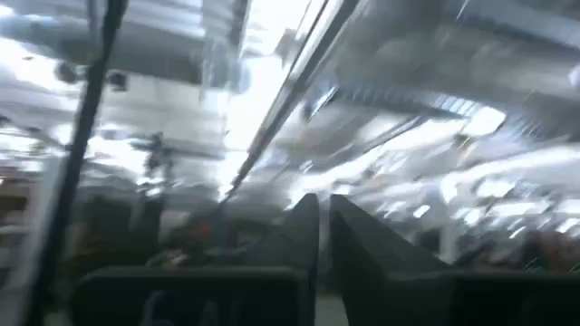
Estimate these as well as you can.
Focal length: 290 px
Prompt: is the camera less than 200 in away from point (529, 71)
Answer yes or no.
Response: Yes

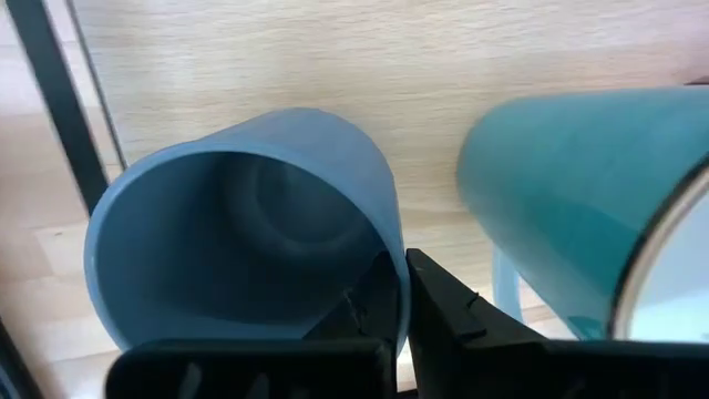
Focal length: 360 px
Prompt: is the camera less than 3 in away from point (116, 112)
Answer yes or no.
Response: No

